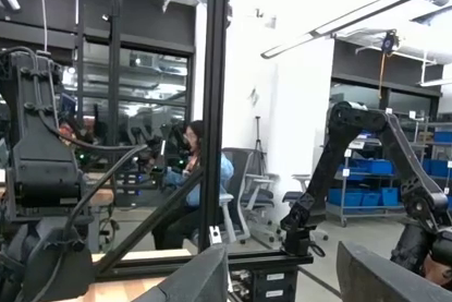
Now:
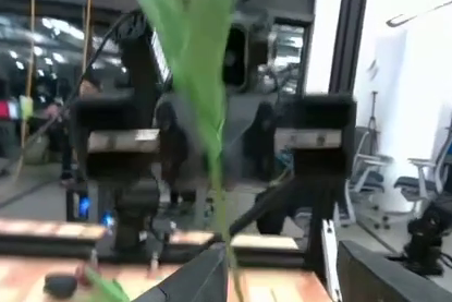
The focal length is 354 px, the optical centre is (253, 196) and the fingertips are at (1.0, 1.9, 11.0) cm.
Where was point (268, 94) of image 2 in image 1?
[156, 121]
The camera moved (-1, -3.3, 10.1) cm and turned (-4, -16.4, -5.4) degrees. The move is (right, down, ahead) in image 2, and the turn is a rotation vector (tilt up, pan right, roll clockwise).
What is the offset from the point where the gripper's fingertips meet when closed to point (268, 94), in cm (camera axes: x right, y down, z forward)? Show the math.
Match in image 1: (156, 121)
Lens distortion: small
With the camera's turn undone = (156, 121) rotated by (4, 16.4, 5.4) degrees = (267, 94)
Disparity in x = 267 - 268 = -1 px, too small to triangulate
Depth by eye: about 23.2 cm
Right of the camera = (x - centre x) * depth / focal length = (268 - 253) * 23.2 / 354 = 1.0 cm
Down from the camera = (y - centre y) * depth / focal length = (94 - 196) * 23.2 / 354 = -6.7 cm
Offset = (right, down, depth) - fingertips = (1.0, -6.7, 23.2) - (1.0, 1.9, 11.0) = (0.0, -8.6, 12.2) cm
Would the fingertips close on that exact spot? no
